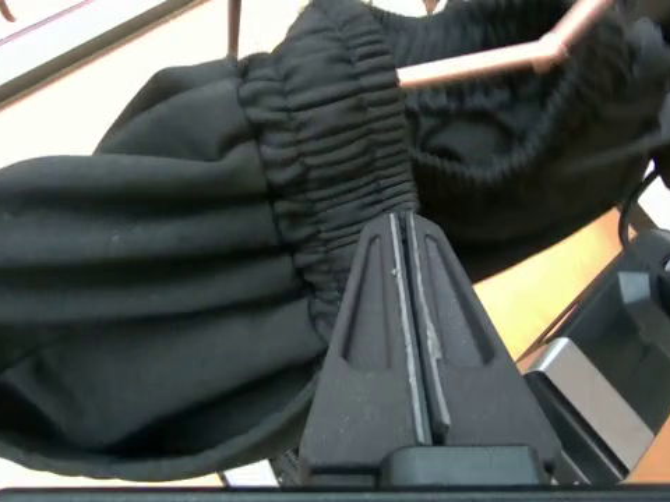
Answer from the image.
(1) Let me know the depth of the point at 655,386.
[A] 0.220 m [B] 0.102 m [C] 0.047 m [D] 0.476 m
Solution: D
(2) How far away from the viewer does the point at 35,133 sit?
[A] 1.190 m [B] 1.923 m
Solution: A
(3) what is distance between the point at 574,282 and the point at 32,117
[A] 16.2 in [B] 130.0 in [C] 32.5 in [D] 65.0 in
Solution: D
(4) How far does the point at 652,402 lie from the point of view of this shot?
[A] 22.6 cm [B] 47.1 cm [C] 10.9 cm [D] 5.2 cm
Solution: B
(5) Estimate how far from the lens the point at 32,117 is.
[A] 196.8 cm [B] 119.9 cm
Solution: B
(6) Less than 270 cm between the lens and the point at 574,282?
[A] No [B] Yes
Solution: B
